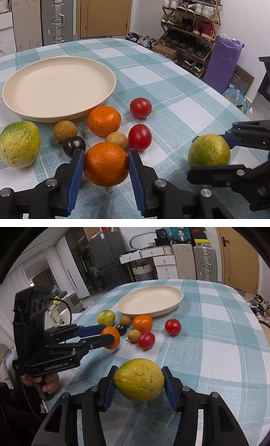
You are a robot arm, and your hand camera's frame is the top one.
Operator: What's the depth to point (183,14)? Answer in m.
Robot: 1.512 m
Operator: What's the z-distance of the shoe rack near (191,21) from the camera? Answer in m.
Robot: 1.458 m
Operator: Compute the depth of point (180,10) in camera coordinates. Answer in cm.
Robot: 137.1 cm
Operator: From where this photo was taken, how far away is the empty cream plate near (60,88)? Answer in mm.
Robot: 251 mm
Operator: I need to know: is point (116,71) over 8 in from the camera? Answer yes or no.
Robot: yes
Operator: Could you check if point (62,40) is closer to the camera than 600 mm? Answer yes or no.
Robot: no
